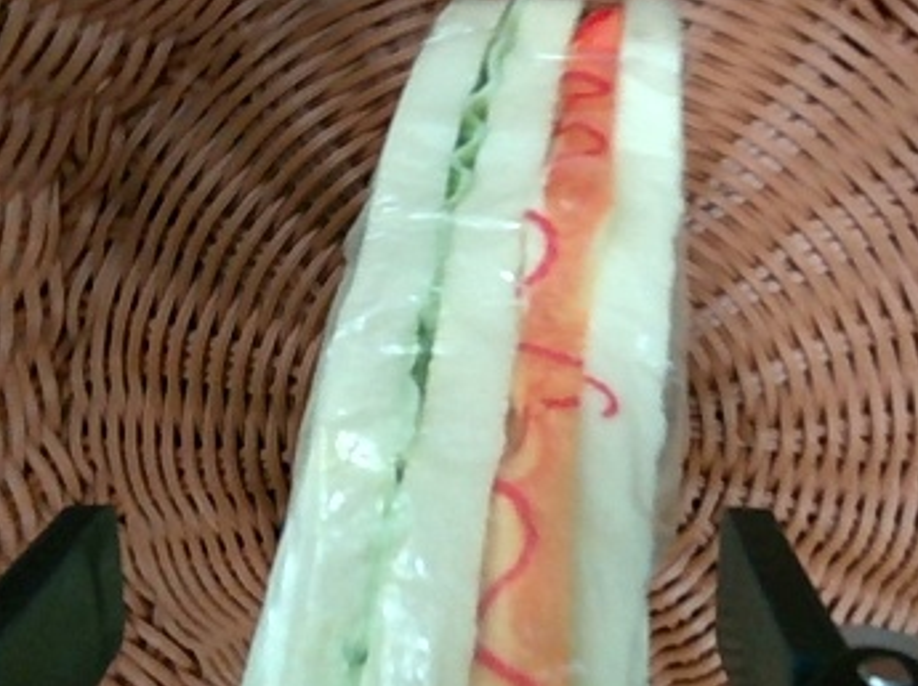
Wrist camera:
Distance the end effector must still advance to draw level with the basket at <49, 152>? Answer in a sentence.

Depth-wise, along the approach, the basket at <49, 152> lies in front of the fingers by 5.9 cm.

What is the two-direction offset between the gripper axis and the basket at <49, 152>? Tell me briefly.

The gripper should go 8.2 cm left and 5.2 cm up.

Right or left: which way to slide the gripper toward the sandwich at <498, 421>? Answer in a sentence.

To grasp the sandwich at <498, 421>, the jaws have to slide right.

